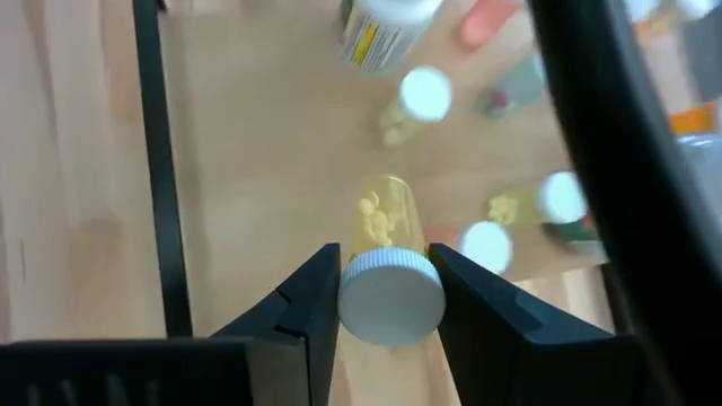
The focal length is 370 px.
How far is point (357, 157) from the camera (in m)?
0.236
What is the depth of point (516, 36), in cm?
28.1
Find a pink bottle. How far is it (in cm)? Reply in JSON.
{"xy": [487, 20], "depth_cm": 22.6}
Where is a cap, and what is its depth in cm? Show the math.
Pixel: (392, 302)
Opposite edges: (339, 296), (443, 296)
Size in pixels = 443 - 339 = 104 px
Real size ≈ 2.5 cm
Depth = focal length · real size / size in pixels = 370 · 2.5 / 104 = 8.9 cm
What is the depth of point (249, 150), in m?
0.222
